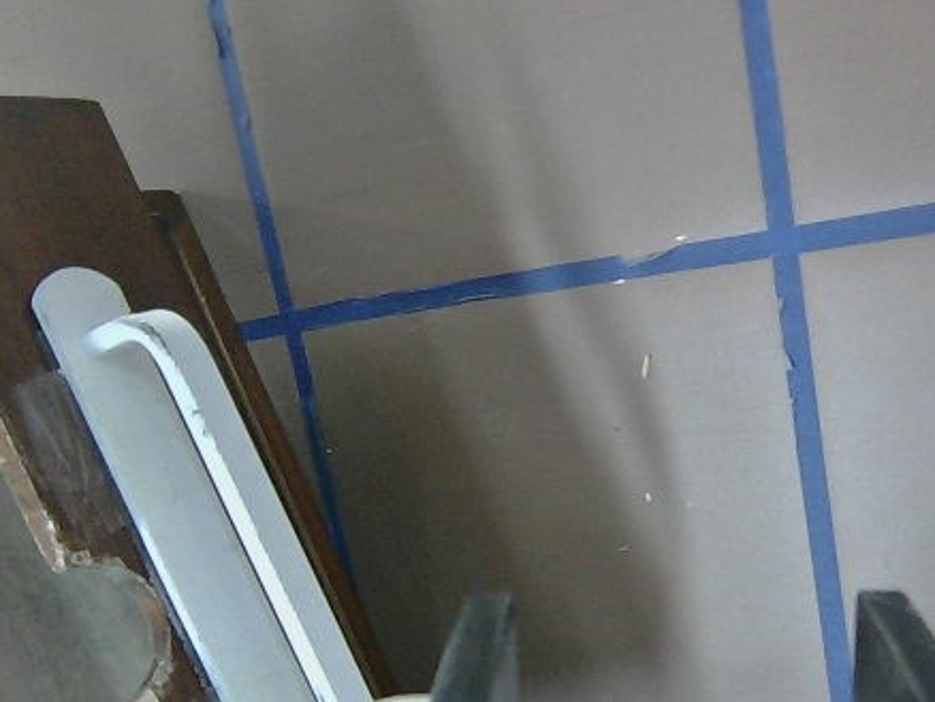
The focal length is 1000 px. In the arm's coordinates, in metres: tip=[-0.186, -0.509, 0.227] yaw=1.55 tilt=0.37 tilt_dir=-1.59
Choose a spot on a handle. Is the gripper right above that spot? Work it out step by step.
Handle: at (193, 511)
Where the gripper would land: (877, 391)
Offset right in the picture ≈ -0.174 m
Offset up in the picture ≈ -0.018 m
Picture right, in the arm's axes = (cos(yaw), sin(yaw)) = (cos(1.55), sin(1.55)) = (0.021, 1.000)
Picture up, in the arm's axes = (-sin(yaw), cos(yaw)) = (-1.000, 0.021)
Move = offset right × picture right + offset up × picture up = -0.174 × (0.021, 1.000) + (-0.018) × (-1.000, 0.021) = (0.014, -0.174) m
Target = tip + move = (-0.186, -0.509) + (0.014, -0.174) = (-0.172, -0.683) m
Length of the move = √(0.014² + (-0.174)²) = 0.175 m
Lined up (within 0.02 m)? 0.175 ≥ 0.02, so no
